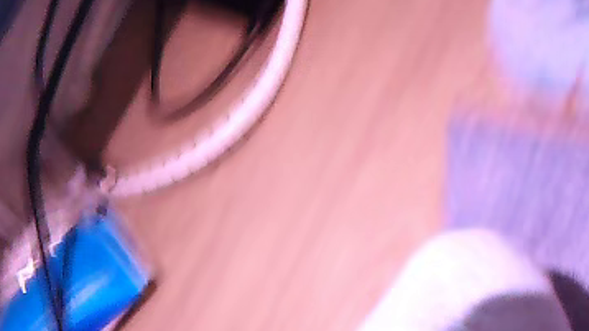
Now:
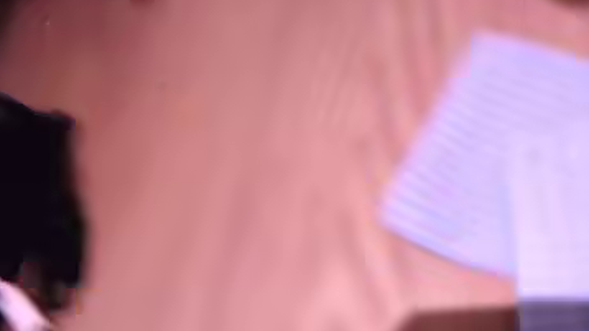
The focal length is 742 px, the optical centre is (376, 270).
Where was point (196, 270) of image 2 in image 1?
out of view
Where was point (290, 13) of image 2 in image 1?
out of view
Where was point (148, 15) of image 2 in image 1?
out of view
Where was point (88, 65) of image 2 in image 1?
out of view
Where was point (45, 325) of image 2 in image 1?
out of view
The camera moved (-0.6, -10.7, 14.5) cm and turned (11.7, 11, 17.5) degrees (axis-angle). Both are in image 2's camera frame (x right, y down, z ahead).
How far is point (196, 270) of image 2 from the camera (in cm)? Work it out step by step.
Match in image 1: out of view, so can't triangulate
Depth by eye ≈ 26.2 cm
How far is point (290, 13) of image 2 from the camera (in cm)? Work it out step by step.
Match in image 1: out of view, so can't triangulate
Depth by eye ≈ 28.2 cm
